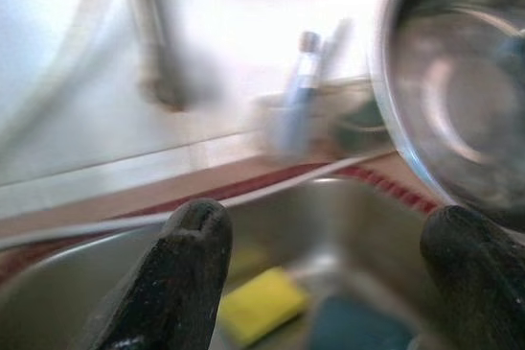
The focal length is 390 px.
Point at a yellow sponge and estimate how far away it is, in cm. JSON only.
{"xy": [263, 303], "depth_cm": 46.1}
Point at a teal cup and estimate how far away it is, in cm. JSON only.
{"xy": [359, 348], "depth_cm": 35.5}
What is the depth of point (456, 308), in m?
0.084
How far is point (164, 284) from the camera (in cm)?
6.3
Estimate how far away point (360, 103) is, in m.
0.466
